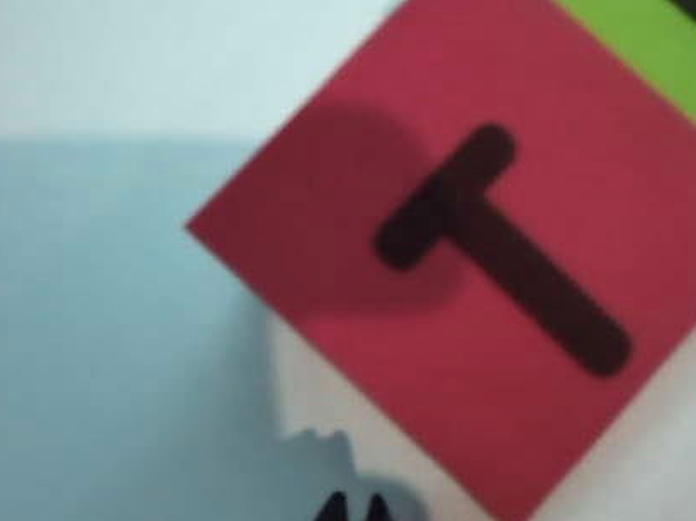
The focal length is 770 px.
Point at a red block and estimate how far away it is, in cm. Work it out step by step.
Position in the image: (622, 194)
Endpoints: (335, 75), (652, 372)
Span in the image = sqrt((652 - 335)**2 + (372 - 75)**2) = 434 px
Actual span ~ 4.9 cm
Distance from the camera = focal length * actual span / span in the image = 770 * 4.9 / 434 = 8.7 cm
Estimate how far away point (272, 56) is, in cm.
13.9
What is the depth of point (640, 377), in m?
0.084
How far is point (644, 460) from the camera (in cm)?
13.3
